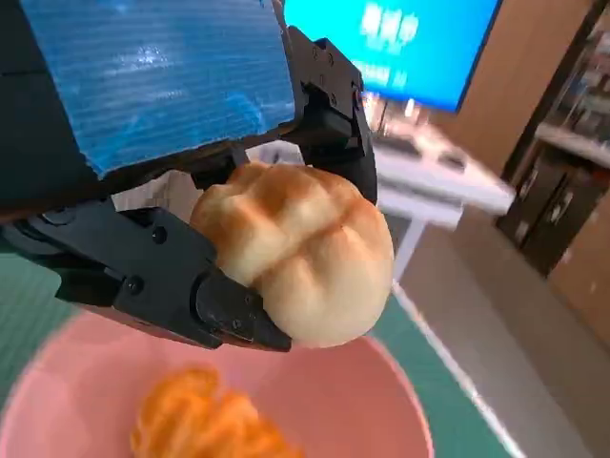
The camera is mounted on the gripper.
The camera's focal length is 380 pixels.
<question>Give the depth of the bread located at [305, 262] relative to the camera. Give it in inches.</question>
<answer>4.7 in</answer>
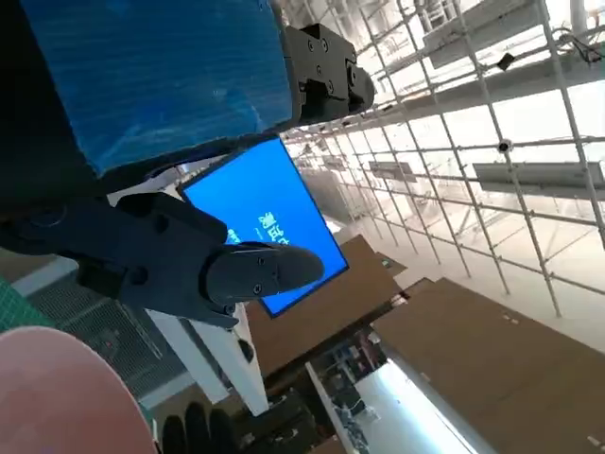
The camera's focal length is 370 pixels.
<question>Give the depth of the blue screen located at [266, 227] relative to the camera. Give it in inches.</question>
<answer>47.9 in</answer>
